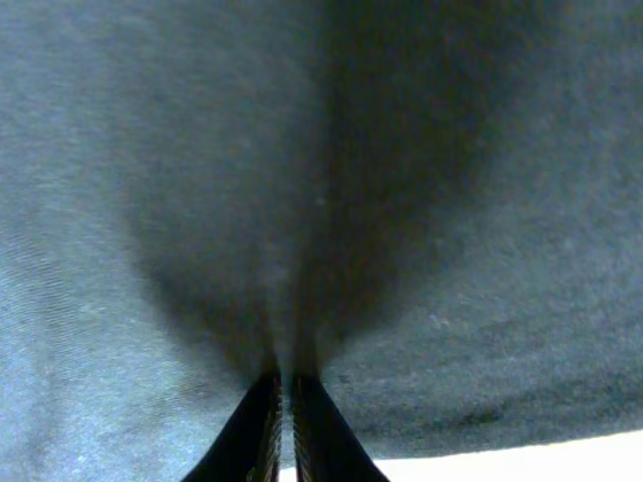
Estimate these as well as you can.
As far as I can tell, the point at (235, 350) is ten centimetres from the camera.
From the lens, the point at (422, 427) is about eleven centimetres away.
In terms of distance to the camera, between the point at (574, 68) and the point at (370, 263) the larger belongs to the point at (370, 263).
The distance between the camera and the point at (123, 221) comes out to eight centimetres.
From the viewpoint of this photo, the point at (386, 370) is ten centimetres away.
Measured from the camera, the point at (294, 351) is ten centimetres away.
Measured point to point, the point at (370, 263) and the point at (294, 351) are three centimetres apart.
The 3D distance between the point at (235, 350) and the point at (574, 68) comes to eight centimetres.
